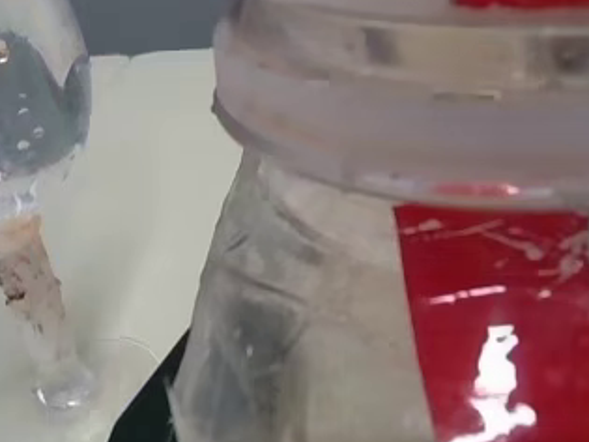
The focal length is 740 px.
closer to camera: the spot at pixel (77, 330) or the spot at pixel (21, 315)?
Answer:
spot at pixel (21, 315)
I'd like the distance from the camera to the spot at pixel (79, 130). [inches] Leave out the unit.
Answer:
8.6
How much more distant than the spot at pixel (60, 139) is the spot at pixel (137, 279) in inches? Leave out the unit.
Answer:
5.2
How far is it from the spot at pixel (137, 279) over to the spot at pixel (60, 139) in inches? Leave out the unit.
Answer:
5.5
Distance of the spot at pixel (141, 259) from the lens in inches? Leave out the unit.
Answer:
14.1
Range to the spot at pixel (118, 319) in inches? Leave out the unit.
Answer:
12.6
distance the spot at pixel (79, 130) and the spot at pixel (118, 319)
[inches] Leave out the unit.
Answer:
4.9
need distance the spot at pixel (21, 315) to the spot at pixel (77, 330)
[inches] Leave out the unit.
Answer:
2.9
